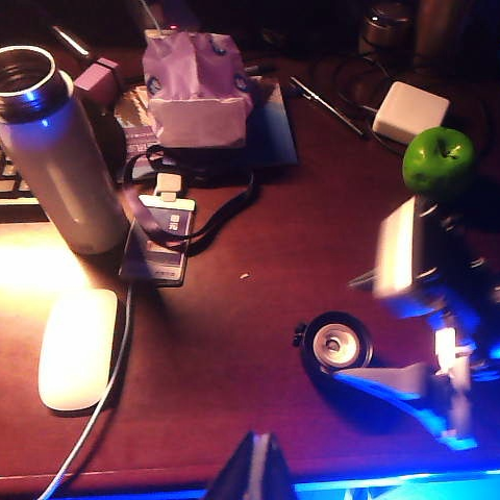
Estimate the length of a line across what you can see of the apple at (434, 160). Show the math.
Actual size ~ 7.6 cm
Opposite edges: (405, 151), (473, 174)
Apparent size = sqrt((473 - 405)**2 + (174 - 151)**2) = 72 px
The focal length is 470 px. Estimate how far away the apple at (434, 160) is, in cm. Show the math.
Distance = focal length * actual size / apparent size = 470 * 7.6 / 72 = 49.6 cm
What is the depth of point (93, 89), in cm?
56.7
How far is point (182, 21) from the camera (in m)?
0.67
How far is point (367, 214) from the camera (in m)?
0.54
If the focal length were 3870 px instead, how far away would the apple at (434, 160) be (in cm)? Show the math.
Distance = focal length * actual size / apparent size = 3870 * 7.6 / 72 = 408.5 cm
